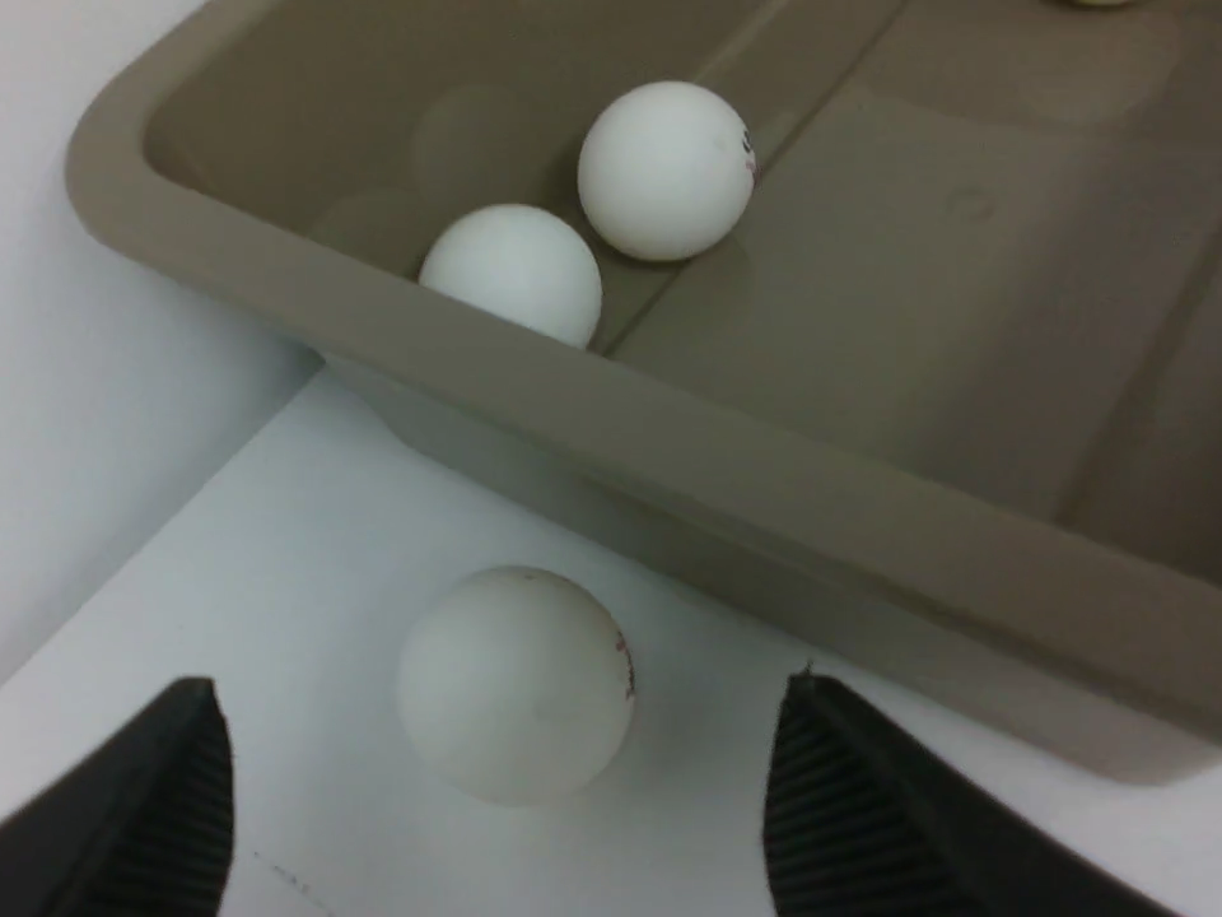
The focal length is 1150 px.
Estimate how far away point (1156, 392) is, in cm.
22.3
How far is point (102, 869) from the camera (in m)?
0.08
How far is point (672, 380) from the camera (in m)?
0.25
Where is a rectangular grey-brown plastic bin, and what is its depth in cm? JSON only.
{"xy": [912, 418], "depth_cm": 23.1}
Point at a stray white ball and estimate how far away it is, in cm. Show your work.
Location: (516, 664)
Endpoints: (437, 608), (600, 771)
Span in the image = √((600 − 437)² + (771 − 608)²) = 231 px
True span ≈ 3.7 cm
Depth = focal length × true span / span in the image = 1150 × 3.7 / 231 = 18.4 cm
